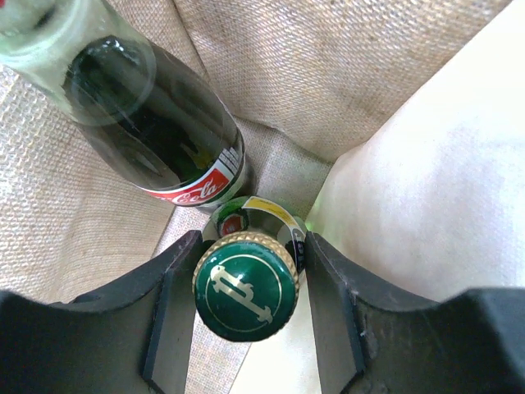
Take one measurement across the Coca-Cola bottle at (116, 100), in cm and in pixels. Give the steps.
Actual size ≈ 3.6 cm
Edge pixels: (84, 135), (164, 50)
Size in pixels = √((164 - 84)² + (135 - 50)²) = 117 px
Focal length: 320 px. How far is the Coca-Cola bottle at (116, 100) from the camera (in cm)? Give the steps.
Depth = focal length · actual size / size in pixels = 320 · 3.6 / 117 = 9.8 cm
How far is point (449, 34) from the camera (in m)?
0.095
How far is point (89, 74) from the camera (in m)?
0.077
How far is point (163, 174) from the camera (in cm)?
12.5
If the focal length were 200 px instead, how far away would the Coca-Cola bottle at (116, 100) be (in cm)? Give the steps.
Depth = focal length · actual size / size in pixels = 200 · 3.6 / 117 = 6.2 cm
